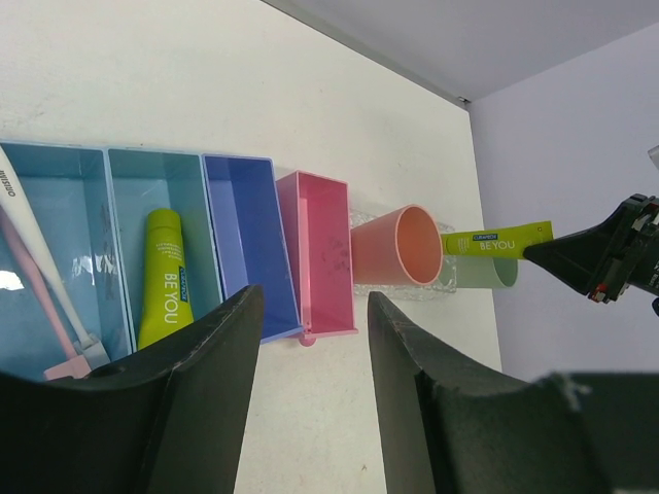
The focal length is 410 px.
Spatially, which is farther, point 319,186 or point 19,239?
point 319,186

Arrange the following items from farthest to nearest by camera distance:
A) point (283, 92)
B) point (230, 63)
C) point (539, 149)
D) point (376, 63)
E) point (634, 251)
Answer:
point (539, 149), point (376, 63), point (283, 92), point (230, 63), point (634, 251)

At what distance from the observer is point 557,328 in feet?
2.489

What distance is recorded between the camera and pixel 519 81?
2.700ft

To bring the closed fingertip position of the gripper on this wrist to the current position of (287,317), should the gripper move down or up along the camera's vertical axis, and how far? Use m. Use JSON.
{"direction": "down", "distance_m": 0.046}

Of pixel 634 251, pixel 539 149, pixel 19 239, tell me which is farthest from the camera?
pixel 539 149

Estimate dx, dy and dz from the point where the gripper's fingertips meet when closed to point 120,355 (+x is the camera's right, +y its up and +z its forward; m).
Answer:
(-0.142, -0.057, 0.136)

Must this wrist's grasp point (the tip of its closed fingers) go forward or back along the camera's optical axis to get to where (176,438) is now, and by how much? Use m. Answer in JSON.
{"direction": "back", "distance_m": 0.080}

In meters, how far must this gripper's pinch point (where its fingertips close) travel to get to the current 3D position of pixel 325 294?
0.315

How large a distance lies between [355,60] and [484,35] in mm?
239

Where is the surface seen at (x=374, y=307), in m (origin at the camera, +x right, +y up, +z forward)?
(0.014, -0.017, 0.125)

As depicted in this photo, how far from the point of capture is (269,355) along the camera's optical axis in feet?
1.432

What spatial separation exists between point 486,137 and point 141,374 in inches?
36.45

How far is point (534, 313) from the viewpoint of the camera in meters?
0.790

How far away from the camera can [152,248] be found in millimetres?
328

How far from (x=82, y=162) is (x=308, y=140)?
0.940ft

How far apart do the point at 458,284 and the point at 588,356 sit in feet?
1.095

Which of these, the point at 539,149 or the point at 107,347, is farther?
the point at 539,149

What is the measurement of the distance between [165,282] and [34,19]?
0.800 ft

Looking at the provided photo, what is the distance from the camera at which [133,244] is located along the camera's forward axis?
35.3 cm

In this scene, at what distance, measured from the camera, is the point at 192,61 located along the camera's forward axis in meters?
0.423

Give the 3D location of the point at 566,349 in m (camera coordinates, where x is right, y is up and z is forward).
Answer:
(0.446, -0.182, 0.746)

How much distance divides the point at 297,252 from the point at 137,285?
0.477 feet

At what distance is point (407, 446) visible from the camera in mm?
72

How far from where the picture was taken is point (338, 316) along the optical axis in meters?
0.444

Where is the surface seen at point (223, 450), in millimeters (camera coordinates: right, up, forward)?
(-26, -49, 100)

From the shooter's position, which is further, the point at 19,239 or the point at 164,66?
the point at 164,66
